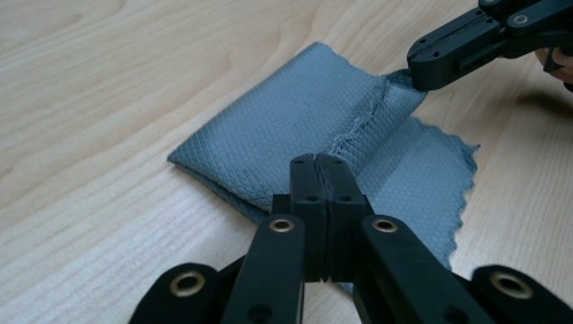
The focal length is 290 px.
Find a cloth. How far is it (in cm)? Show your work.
Pixel: (325, 108)
Endpoints: (220, 113), (472, 184)
Span in pixels = sqrt((472 - 220)**2 + (184 - 113)**2) = 262 px
Actual span ~ 14.5 cm
Distance from the camera = focal length * actual span / span in pixels = 290 * 14.5 / 262 = 16.0 cm
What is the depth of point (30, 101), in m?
0.156
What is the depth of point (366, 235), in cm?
6.8
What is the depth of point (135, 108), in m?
0.164
